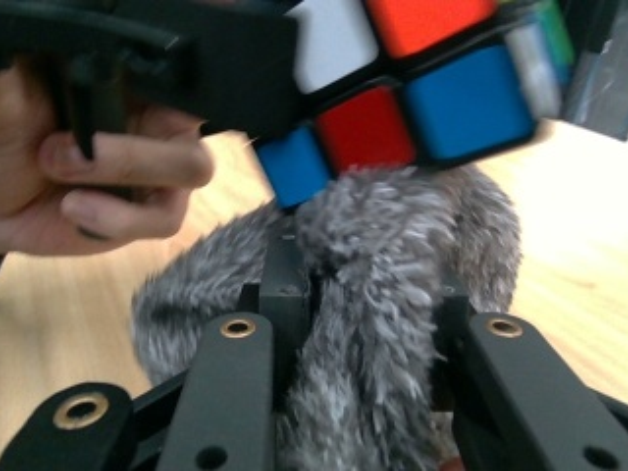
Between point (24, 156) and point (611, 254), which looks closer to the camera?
point (24, 156)

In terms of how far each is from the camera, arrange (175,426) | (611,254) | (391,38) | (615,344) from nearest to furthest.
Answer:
(175,426), (391,38), (615,344), (611,254)

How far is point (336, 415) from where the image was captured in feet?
0.230

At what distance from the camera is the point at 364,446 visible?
6.9cm

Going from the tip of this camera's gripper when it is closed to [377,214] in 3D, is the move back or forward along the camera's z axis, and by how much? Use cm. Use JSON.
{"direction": "back", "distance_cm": 3.4}

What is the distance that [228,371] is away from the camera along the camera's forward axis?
60 mm

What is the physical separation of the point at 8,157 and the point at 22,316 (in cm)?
15.9

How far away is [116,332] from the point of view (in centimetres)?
26.0

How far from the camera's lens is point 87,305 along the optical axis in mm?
279

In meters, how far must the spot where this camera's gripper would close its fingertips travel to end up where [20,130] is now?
0.123

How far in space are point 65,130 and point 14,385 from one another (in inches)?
6.24

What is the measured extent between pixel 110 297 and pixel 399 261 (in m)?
0.262

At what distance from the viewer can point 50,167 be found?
153mm

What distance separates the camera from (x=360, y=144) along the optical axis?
0.092 m

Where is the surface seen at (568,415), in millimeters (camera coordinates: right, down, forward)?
(32, 23, 53)

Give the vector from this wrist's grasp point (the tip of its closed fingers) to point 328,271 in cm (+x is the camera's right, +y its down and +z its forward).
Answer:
(-0.5, 0.0, -3.1)

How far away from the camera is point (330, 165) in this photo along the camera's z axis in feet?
0.306

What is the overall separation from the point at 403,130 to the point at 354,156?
0.47 inches

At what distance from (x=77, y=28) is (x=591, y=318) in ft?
0.976

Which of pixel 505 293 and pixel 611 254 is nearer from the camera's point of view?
pixel 505 293

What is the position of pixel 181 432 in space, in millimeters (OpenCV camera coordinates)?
(-16, 23, 50)

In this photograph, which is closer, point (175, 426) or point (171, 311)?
point (175, 426)

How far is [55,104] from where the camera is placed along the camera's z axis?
0.502 feet

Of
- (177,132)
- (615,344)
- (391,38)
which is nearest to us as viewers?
(391,38)

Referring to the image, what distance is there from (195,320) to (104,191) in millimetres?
105

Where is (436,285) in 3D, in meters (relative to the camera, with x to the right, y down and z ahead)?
(0.022, 0.009, 0.076)

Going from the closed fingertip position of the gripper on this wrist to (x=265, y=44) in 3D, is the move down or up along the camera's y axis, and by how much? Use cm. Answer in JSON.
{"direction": "up", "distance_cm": 3.9}
